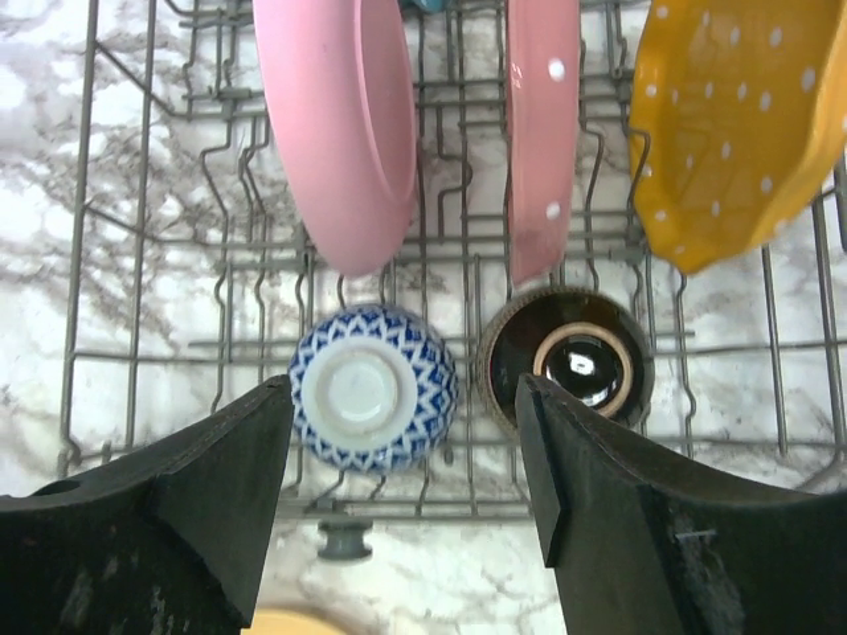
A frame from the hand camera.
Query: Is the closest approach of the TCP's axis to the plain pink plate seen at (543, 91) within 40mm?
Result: no
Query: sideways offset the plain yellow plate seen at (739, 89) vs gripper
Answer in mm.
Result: 163mm right
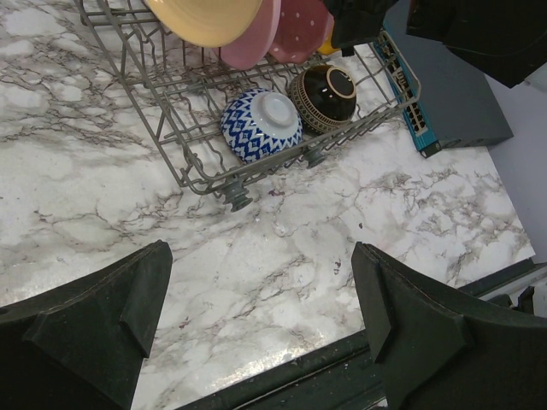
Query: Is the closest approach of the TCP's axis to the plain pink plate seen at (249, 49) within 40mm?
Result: no
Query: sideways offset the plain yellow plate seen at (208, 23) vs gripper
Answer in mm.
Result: 69mm left
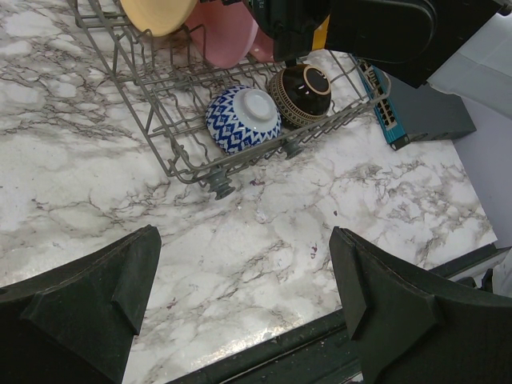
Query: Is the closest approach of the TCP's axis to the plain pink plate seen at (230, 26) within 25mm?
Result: no
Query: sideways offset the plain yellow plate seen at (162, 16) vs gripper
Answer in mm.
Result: 120mm left
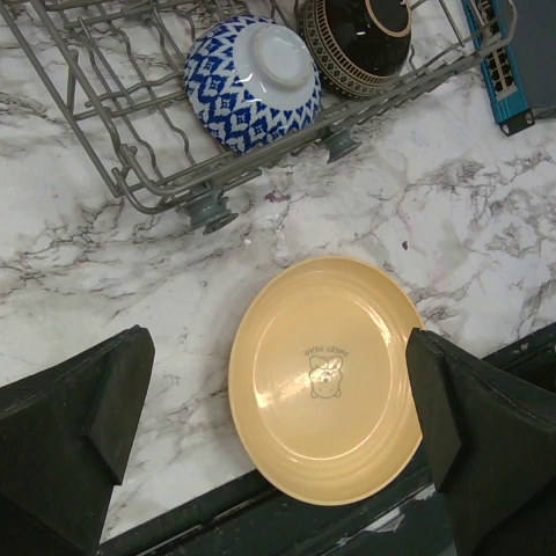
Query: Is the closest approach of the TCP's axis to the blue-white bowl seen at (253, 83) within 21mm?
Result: no
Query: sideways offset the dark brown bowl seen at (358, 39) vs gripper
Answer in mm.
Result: 58mm right
